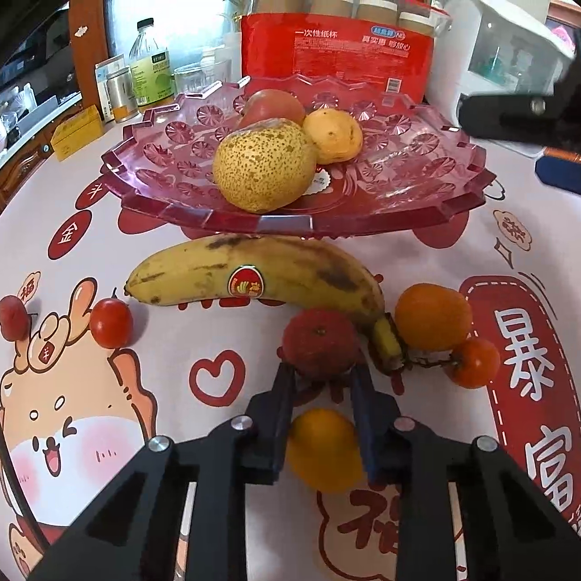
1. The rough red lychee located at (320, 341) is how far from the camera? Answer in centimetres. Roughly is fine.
About 11 cm
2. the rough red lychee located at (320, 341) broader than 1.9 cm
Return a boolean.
True
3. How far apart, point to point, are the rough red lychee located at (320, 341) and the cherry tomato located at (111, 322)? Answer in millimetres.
About 110 mm
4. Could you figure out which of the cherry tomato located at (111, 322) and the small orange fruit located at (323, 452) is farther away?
The cherry tomato
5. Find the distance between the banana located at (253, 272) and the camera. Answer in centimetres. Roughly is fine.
About 13 cm
